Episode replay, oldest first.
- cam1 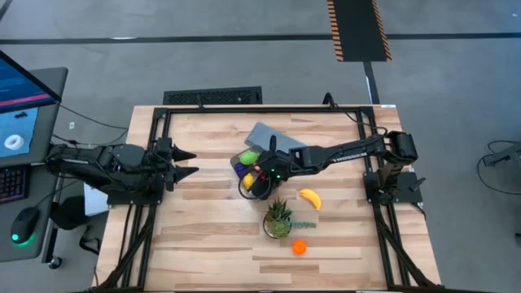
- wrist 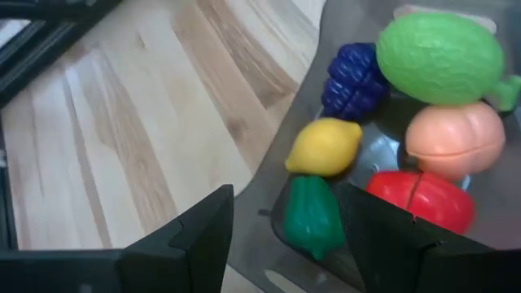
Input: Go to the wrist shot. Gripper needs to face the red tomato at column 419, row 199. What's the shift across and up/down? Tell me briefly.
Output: Roughly 8.1cm right and 2.6cm down.
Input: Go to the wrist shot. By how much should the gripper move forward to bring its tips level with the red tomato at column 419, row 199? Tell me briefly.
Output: Looks like 3.6cm.
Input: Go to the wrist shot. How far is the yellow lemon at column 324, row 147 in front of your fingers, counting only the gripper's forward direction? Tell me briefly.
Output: 8.3cm from the fingertips.
